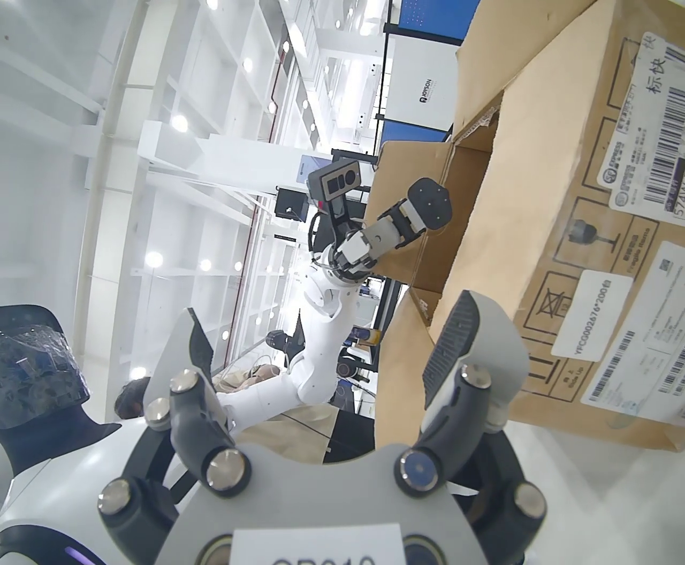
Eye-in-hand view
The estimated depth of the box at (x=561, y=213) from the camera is 4.9 inches.
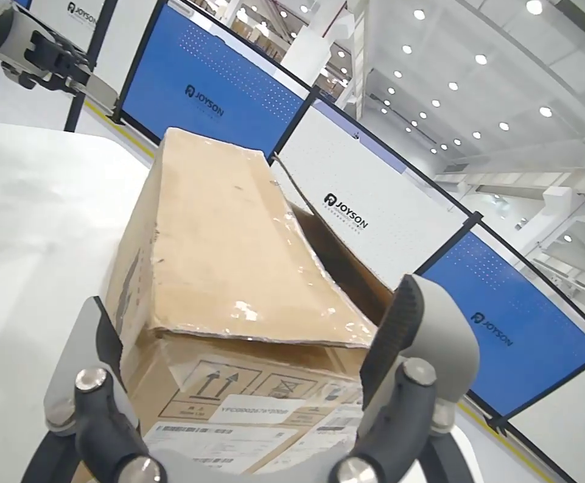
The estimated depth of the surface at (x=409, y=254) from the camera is 95.8 inches.
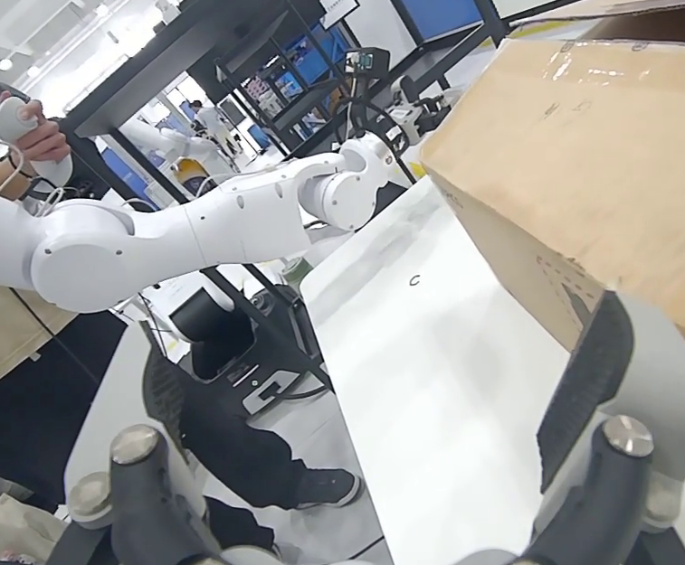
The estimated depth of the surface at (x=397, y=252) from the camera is 24.6 inches.
